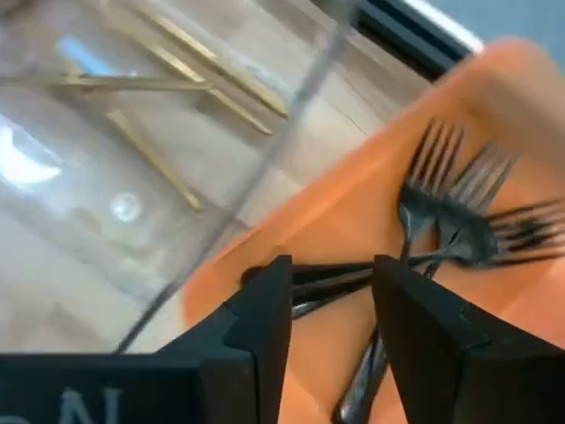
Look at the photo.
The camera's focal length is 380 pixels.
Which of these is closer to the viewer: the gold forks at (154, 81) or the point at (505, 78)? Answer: point at (505, 78)
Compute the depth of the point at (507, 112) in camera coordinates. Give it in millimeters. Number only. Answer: 176
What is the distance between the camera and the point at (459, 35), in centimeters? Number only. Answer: 20.7
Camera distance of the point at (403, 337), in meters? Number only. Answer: 0.083
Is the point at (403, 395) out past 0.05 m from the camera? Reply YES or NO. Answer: YES.
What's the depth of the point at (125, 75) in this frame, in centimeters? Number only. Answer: 22.5
